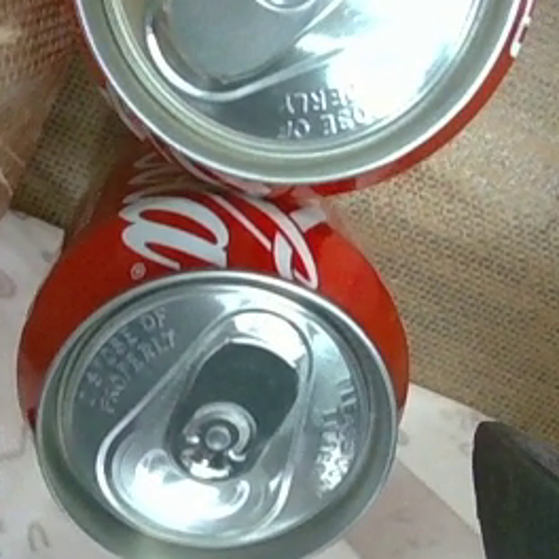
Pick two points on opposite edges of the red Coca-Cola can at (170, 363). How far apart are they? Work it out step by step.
Real size ≈ 5.8 cm
Edge pixels: (27, 321), (397, 431)
Size in the image = √((397 − 27)² + (431 − 321)²) = 386 px
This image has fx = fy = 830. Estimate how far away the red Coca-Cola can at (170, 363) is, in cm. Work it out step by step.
Depth = focal length × real size ÷ size in the image = 830 × 5.8 ÷ 386 = 12.5 cm
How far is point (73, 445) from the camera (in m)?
0.124
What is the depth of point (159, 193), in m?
0.123
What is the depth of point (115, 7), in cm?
10.0
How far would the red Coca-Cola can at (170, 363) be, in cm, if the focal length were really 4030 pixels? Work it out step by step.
Depth = focal length × real size ÷ size in the image = 4030 × 5.8 ÷ 386 = 60.6 cm
